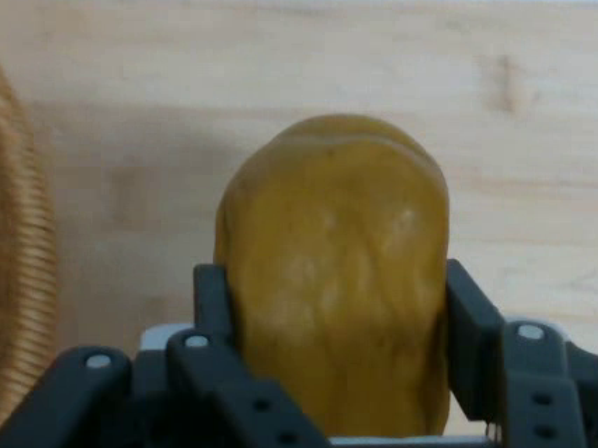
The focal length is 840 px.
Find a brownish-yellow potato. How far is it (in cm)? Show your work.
Pixel: (338, 268)
Edges: (227, 275), (446, 275)
Span in the image = 446 − 227 = 219 px
Physical span ≈ 4.4 cm
Distance = focal length × physical span / span in the image = 840 × 4.4 / 219 = 16.9 cm
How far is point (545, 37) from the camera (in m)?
0.321
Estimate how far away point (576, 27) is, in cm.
32.1
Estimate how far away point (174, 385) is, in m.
0.143
